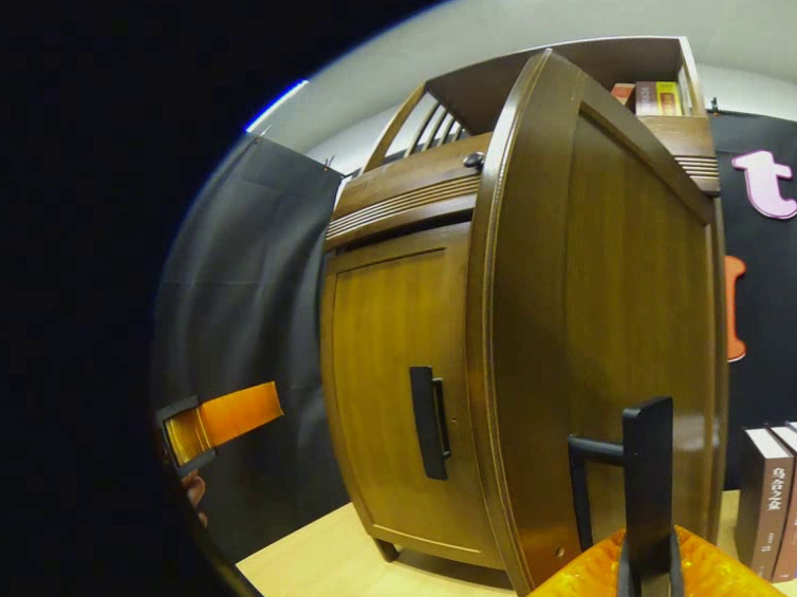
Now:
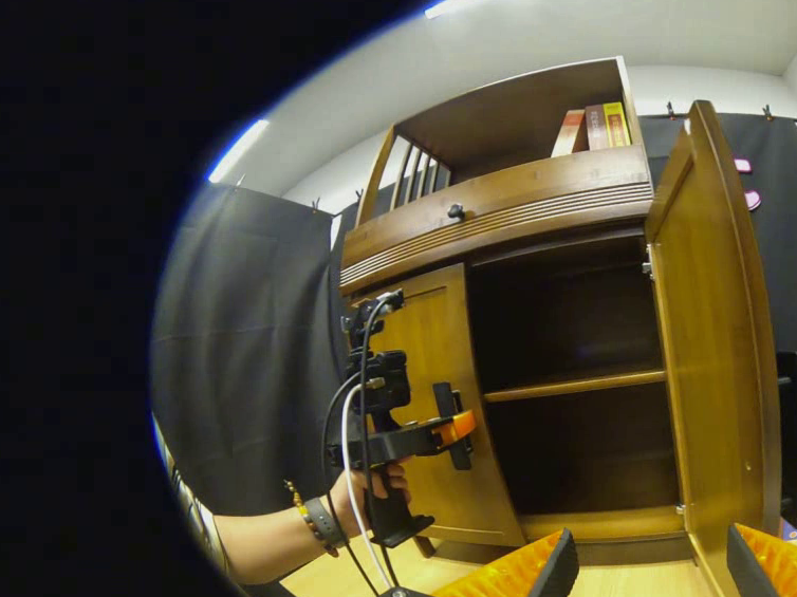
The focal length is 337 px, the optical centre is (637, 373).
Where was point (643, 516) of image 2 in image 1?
hidden
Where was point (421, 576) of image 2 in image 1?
[382, 583]
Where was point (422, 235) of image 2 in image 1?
[427, 186]
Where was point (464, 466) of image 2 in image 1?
[437, 475]
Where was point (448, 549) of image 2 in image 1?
[411, 557]
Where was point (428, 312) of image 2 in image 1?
[419, 277]
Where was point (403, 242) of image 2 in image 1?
[404, 193]
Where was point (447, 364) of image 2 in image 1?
[432, 342]
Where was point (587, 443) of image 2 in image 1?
hidden
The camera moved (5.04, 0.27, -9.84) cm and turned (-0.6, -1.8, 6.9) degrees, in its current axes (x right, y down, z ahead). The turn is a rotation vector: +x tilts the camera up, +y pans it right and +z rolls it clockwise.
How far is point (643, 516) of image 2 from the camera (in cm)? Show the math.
Same point in image 1: hidden, so can't triangulate
Estimated depth ≈ 55.5 cm
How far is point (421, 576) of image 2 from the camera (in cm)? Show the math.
Same point in image 1: (382, 583)
Lens distortion: too large to triangulate
Estimated depth ≈ 46.7 cm
